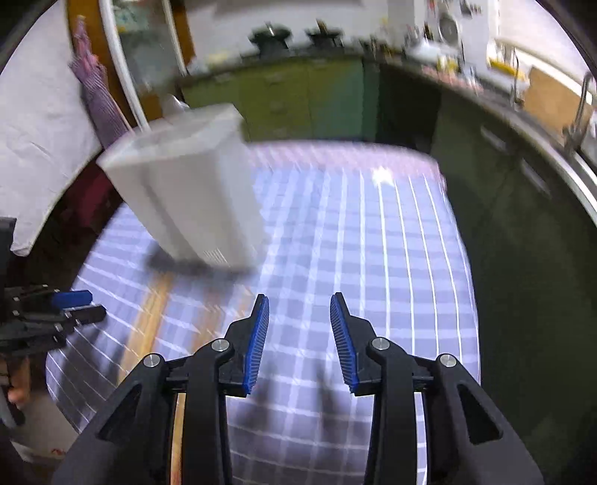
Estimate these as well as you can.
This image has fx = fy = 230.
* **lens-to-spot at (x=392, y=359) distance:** 2.6 inches.
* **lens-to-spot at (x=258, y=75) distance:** 47.1 inches.
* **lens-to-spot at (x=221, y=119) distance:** 5.5 inches.
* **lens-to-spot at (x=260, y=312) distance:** 4.0 inches.
